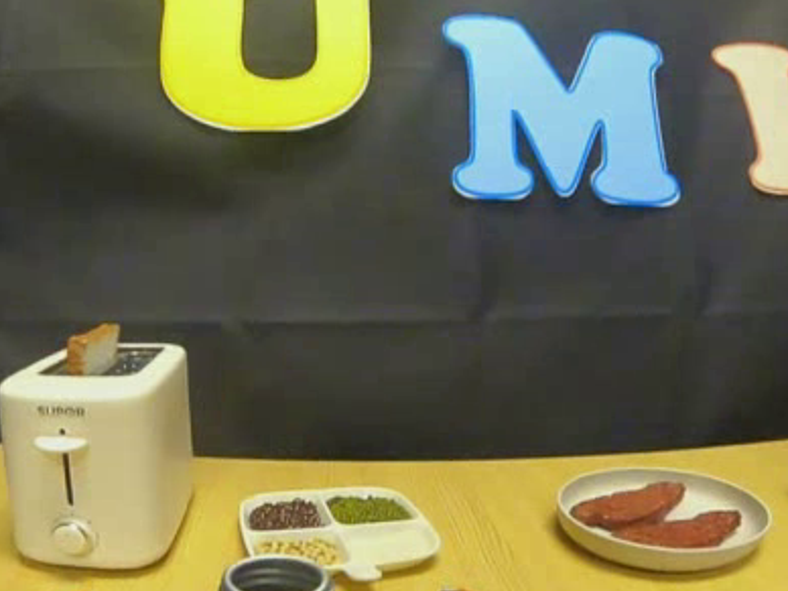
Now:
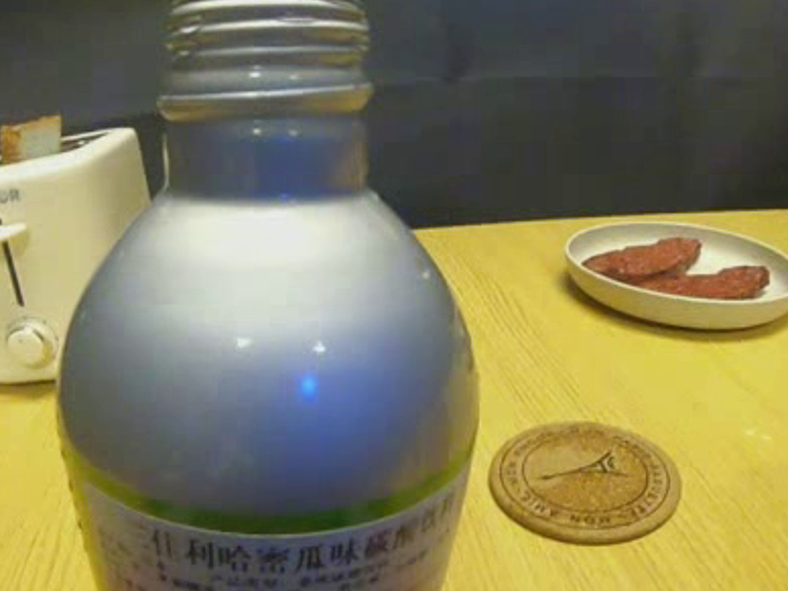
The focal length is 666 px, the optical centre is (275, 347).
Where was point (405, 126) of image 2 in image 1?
[430, 361]
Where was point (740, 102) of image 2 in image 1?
[747, 331]
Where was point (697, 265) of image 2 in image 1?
[677, 509]
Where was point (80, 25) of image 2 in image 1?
[146, 221]
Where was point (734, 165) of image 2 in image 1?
[734, 392]
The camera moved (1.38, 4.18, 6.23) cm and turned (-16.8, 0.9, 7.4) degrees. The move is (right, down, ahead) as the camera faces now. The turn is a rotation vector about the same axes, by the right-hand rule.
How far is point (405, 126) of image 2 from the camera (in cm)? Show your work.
Match in image 1: (430, 361)
Lens distortion: too large to triangulate
Depth by eye ≈ 70.7 cm
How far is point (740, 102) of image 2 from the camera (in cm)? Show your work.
Match in image 1: (747, 331)
Lens distortion: too large to triangulate
Depth by eye ≈ 68.5 cm
